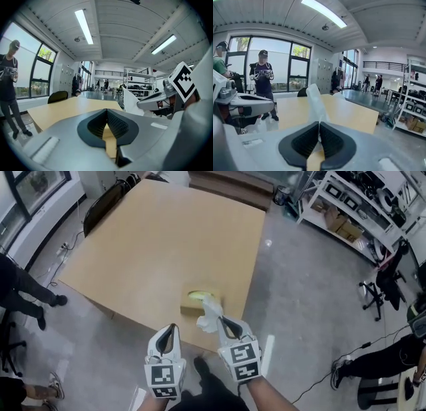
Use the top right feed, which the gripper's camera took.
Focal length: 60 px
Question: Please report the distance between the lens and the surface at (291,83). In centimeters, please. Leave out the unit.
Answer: 256.4

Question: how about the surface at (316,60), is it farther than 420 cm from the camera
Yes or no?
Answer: No.

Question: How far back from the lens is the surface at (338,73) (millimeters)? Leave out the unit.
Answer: 3407

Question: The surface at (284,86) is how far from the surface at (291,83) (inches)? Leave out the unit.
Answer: 12.3

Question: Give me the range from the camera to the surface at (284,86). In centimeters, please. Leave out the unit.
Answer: 240.5

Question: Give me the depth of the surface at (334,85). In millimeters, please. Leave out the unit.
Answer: 3525

